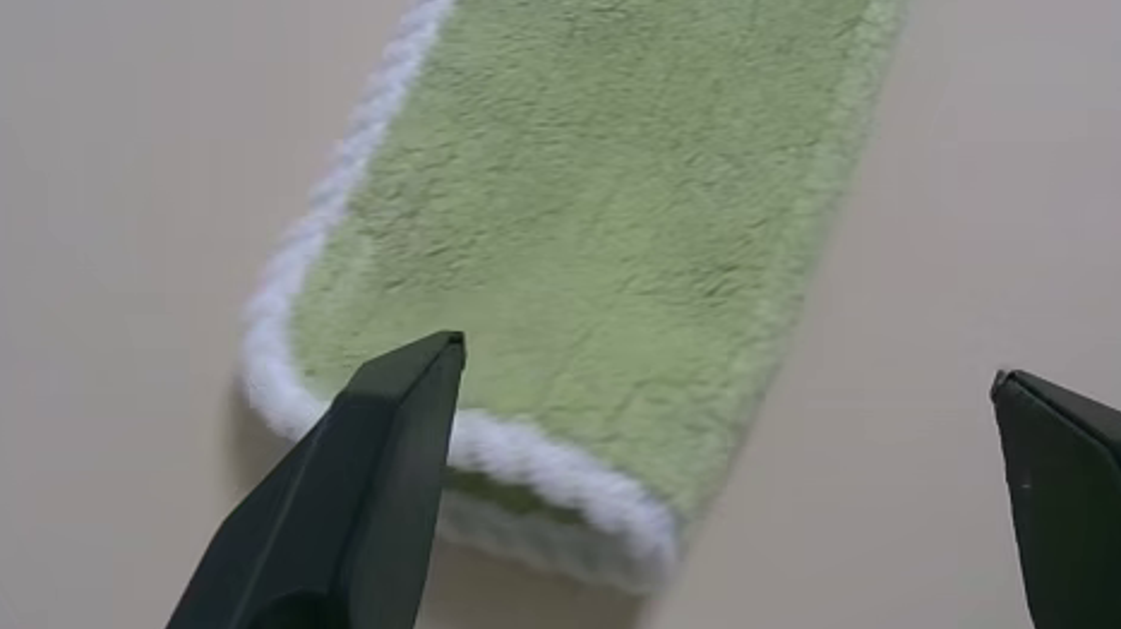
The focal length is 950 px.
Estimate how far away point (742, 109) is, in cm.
20.2
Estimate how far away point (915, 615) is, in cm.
18.3
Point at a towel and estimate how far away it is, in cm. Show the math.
Location: (594, 162)
Endpoints: (409, 8), (832, 207)
Size in pixels = sqrt((832 - 409)^2 + (207 - 8)^2) = 467 px
Real size ≈ 10.2 cm
Distance = focal length * real size / size in pixels = 950 * 10.2 / 467 = 20.7 cm
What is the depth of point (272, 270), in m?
0.19
